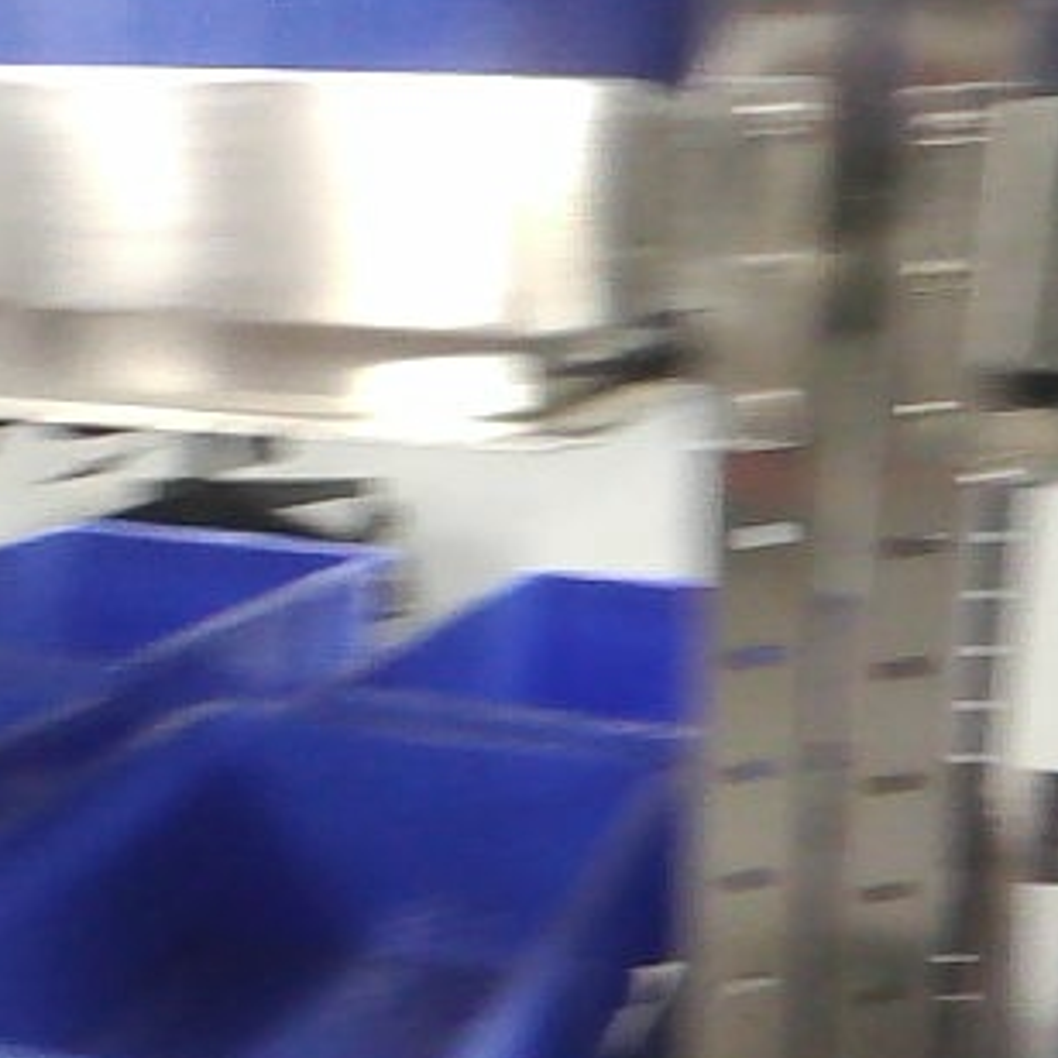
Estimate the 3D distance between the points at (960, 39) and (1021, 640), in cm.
21.5
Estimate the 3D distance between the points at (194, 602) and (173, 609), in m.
0.026
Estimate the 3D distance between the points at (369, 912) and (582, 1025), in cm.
45.1
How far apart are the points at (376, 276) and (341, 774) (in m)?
0.722
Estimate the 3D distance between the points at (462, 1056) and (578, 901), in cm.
15.3
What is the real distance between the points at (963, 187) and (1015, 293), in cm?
4.1
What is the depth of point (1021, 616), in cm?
63.2
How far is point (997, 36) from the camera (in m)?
0.561
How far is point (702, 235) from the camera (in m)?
0.605
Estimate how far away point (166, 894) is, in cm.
106.3
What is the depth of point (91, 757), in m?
1.152
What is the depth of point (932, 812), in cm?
67.2
